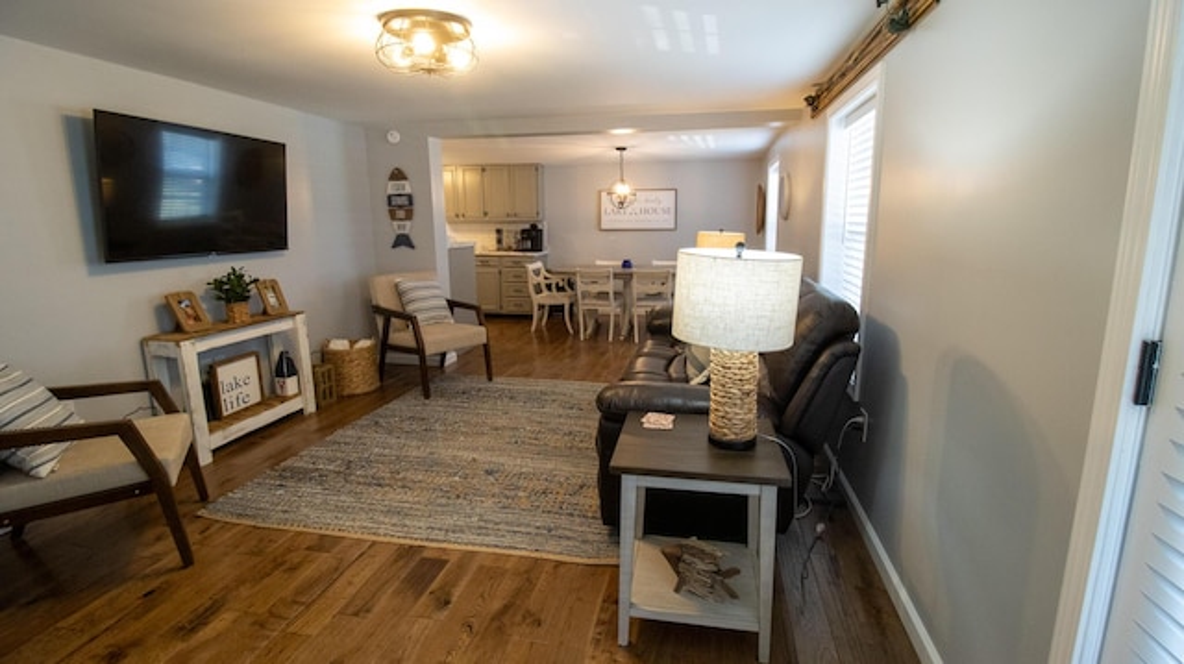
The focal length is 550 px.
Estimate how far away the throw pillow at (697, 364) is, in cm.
274.2
